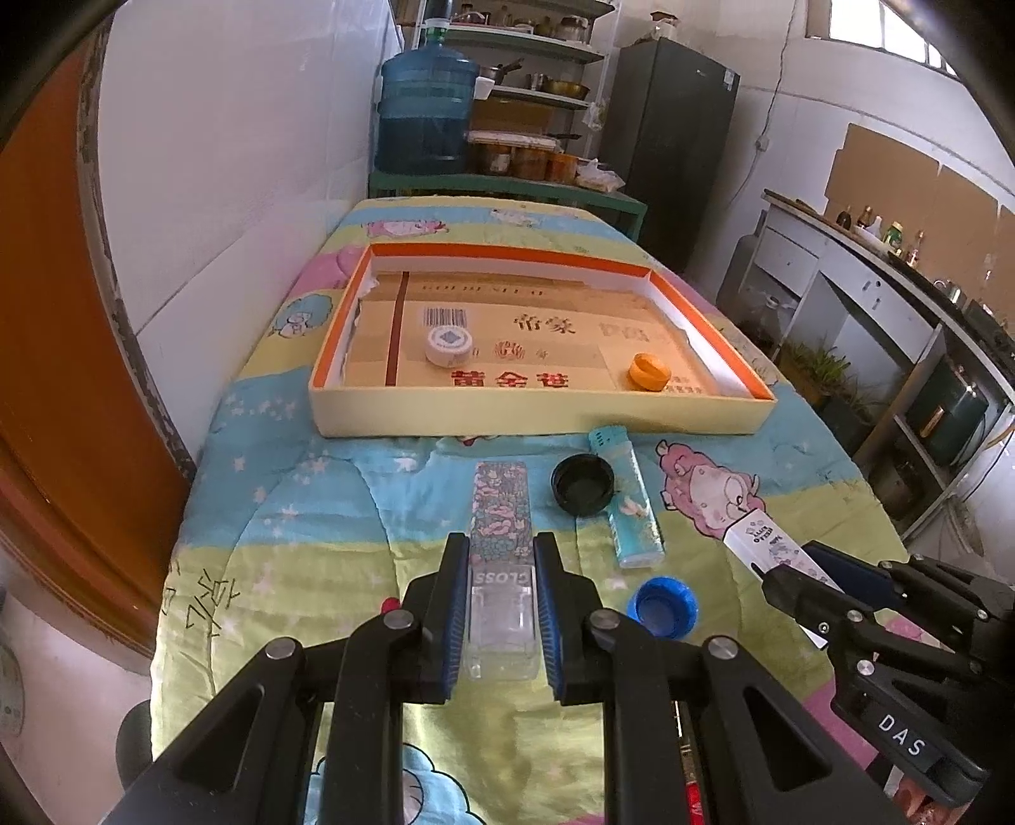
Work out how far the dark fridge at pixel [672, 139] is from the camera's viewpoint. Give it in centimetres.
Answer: Somewhere near 144.3 cm.
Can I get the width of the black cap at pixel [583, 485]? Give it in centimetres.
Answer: Looks like 3.0 cm.
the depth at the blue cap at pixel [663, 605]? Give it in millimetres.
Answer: Roughly 150 mm.
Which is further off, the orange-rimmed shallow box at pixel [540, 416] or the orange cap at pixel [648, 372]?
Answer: I'd go with the orange cap.
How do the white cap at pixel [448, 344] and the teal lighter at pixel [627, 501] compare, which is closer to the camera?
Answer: Looks like the teal lighter.
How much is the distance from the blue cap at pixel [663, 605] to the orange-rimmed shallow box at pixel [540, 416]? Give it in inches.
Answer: Estimated: 4.4 in.
